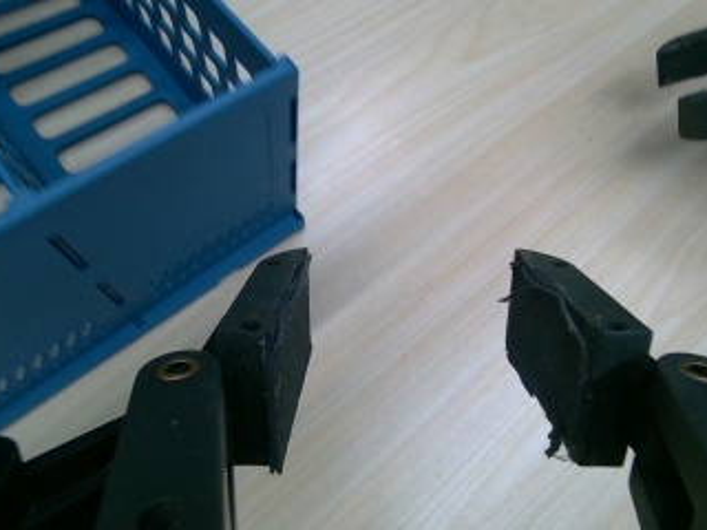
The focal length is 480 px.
depth from camera for the spot at (107, 436) Answer: 6.8 cm
So how far away from us is the spot at (69, 389) in this picture? Answer: 19.3 cm
The spot at (632, 411) closer than 3.1 cm to the lens? Write 1 for yes and 0 for no. Answer: 0
Could you work out the distance between the spot at (69, 389) and the spot at (436, 312)? Answer: 15.7 cm
In terms of distance from the camera, by what margin does the spot at (436, 312) exceed the spot at (301, 268)? Answer: 12.5 cm
Camera-to-spot at (546, 292) range? Answer: 8.5 cm
